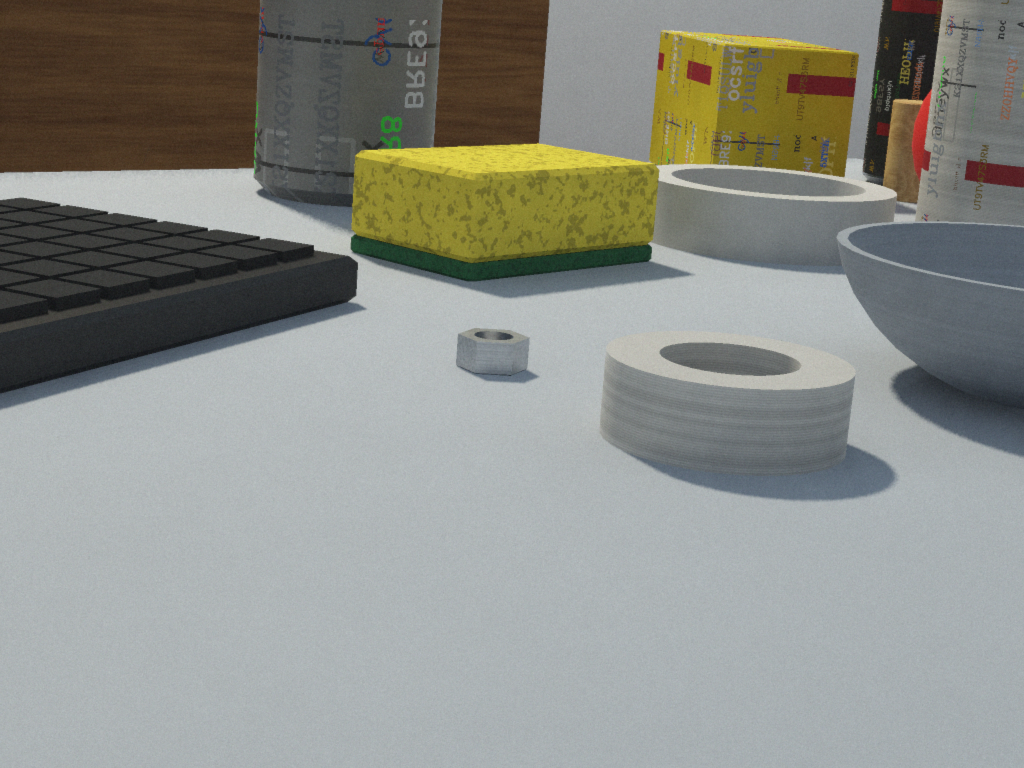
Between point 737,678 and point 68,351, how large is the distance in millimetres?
205

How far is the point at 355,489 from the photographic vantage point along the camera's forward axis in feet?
1.133

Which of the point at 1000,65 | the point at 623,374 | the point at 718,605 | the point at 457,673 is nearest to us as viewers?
the point at 457,673

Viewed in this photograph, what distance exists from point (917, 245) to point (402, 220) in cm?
17.1

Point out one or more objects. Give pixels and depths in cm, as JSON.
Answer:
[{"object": "nut", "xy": [492, 351], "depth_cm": 44.5}, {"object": "box", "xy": [752, 102], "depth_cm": 82.5}]

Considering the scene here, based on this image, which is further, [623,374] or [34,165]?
[34,165]

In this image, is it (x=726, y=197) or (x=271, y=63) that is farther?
(x=271, y=63)

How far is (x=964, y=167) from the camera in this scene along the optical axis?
637 millimetres

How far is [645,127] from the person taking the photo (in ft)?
11.692

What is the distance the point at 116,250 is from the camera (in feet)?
1.586

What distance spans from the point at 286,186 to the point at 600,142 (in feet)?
9.582

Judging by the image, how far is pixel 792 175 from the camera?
0.725 metres

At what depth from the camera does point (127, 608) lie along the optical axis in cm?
27.7

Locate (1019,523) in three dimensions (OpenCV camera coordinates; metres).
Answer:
(0.102, 0.028, 0.355)

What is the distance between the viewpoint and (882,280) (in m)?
0.443

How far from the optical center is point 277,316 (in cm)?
48.7

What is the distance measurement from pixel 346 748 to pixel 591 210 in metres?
0.386

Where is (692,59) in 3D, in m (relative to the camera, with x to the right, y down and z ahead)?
(0.089, -0.160, 0.869)
